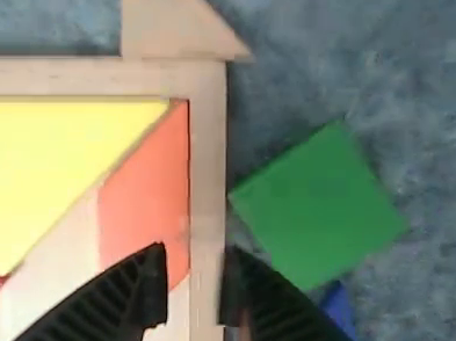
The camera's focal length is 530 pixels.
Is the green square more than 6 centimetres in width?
No
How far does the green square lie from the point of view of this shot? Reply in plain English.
14.3 centimetres from the camera.
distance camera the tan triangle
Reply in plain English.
Estimated at 14.2 centimetres.
